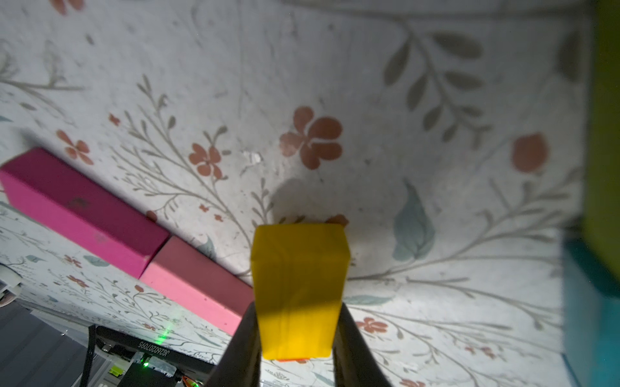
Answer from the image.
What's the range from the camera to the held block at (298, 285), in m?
0.067 metres

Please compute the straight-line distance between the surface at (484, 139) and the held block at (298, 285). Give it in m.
0.059 metres

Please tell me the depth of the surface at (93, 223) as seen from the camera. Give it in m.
0.086 metres

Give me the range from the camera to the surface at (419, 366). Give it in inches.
4.7 inches

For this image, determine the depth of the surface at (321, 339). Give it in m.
0.082 metres

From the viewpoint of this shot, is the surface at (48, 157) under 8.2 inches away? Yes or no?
Yes

